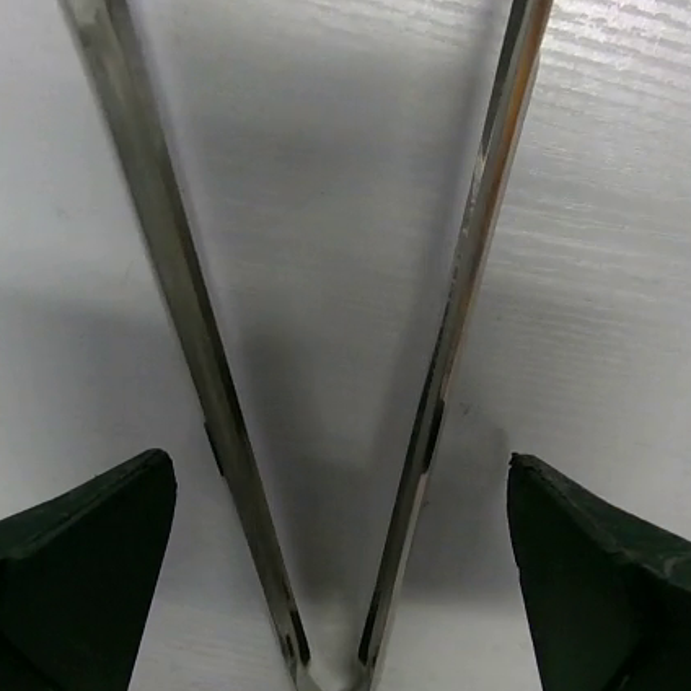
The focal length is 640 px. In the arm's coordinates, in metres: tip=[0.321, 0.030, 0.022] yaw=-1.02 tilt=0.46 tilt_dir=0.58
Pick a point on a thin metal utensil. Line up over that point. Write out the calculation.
Thin metal utensil: at (147, 152)
Spot straight below the gripper: (340, 446)
Offset right in the image ≈ -0.038 m
Offset up in the image ≈ 0.068 m
Image right, in the arm's axes = (cos(yaw), sin(yaw)) = (cos(-1.02), sin(-1.02)) = (0.523, -0.852)
Image up, in the arm's axes = (-sin(yaw), cos(yaw)) = (0.852, 0.523)
Move = offset right × image right + offset up × image up = -0.038 × (0.523, -0.852) + 0.068 × (0.852, 0.523) = (0.038, 0.068) m
Target = tip + move = (0.321, 0.030) + (0.038, 0.068) = (0.359, 0.098) m
Length of the move = √(0.038² + 0.068²) = 0.078 m
Lined up before moving (within 0.02 m)? 0.078 ≥ 0.02, so no
